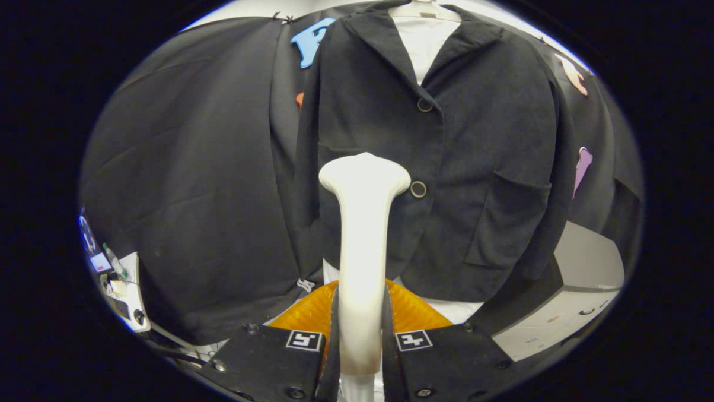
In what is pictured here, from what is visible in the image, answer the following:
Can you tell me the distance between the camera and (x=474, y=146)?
0.189m

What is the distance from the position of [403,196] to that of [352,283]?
0.547ft

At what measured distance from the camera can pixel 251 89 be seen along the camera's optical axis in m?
0.601

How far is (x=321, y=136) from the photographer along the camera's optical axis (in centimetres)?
29.1

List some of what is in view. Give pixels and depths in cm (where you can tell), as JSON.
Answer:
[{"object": "grey cabinet", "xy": [585, 286]}, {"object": "white shirt", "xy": [424, 43]}, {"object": "dark jacket", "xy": [453, 167], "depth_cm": 20.9}, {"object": "pale hanger", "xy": [423, 7]}, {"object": "steamer", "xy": [363, 227], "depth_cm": 13.4}]

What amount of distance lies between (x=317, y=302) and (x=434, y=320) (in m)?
0.072

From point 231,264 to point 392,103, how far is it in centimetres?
109.6

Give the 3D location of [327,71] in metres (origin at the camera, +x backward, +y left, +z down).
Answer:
(-0.248, 0.054, -0.253)

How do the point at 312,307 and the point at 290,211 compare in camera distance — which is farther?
the point at 290,211

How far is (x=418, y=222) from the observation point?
247 millimetres

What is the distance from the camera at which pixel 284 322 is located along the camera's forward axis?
76 mm

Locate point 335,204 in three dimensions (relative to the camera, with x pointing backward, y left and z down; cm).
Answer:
(-30.8, 3.5, 0.6)

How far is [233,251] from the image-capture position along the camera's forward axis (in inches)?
32.29

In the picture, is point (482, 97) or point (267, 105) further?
point (267, 105)

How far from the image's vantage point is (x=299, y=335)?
0.198ft

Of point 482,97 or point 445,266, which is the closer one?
point 482,97

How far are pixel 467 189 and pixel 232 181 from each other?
87.4 cm

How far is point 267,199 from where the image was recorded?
90.7 centimetres
